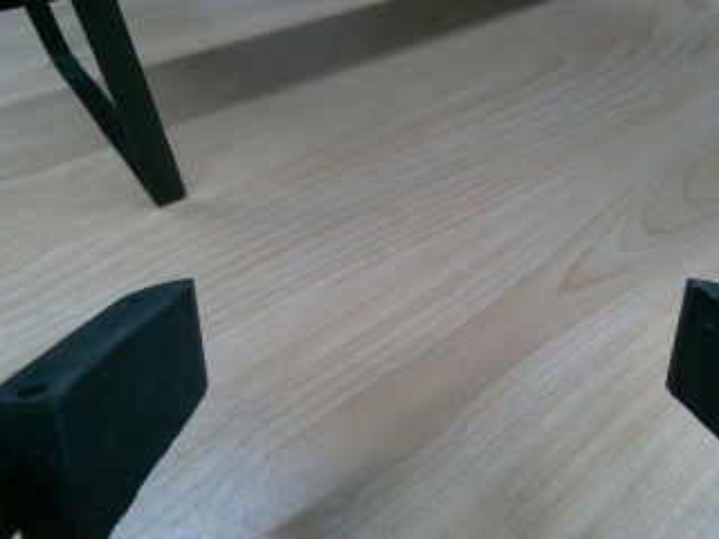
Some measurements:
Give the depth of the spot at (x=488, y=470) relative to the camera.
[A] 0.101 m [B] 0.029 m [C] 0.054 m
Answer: A
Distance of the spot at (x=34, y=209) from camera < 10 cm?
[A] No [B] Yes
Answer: A
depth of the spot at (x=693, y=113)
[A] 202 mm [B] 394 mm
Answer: A
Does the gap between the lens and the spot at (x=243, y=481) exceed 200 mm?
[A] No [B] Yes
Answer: A
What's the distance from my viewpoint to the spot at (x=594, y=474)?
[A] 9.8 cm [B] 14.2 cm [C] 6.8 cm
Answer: A
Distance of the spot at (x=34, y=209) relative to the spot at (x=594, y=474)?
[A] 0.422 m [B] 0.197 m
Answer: B
